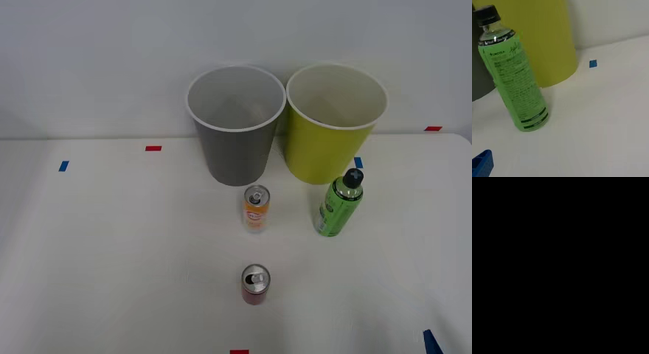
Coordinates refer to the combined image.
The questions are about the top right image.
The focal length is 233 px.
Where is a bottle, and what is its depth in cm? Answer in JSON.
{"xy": [511, 74], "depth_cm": 34.3}
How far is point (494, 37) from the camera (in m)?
0.323
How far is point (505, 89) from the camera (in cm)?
35.3
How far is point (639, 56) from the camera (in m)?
0.540
